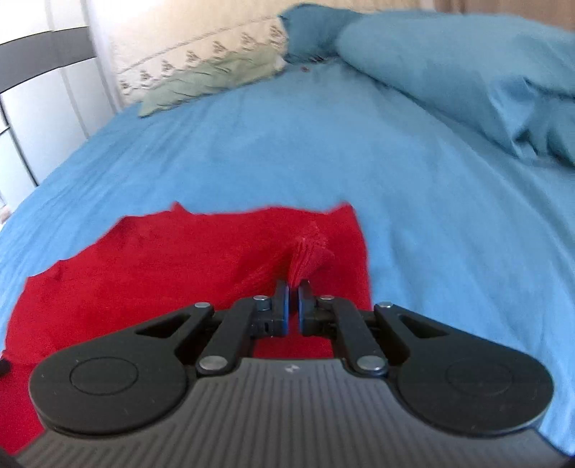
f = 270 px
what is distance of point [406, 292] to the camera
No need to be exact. Approx. 6 inches.
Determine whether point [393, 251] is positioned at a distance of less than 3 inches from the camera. No.
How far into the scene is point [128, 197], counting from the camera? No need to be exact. Approx. 14 inches.
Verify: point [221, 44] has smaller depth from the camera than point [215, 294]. No.
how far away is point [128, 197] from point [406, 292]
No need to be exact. Approx. 15 inches.
